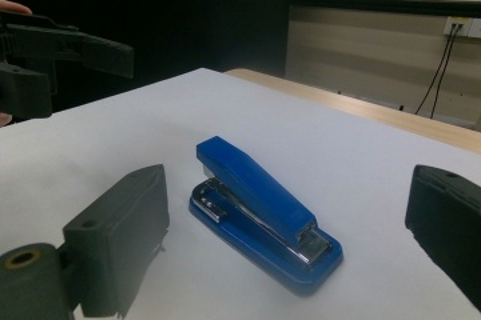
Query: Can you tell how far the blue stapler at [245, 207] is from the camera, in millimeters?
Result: 222mm
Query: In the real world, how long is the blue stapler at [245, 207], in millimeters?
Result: 128mm
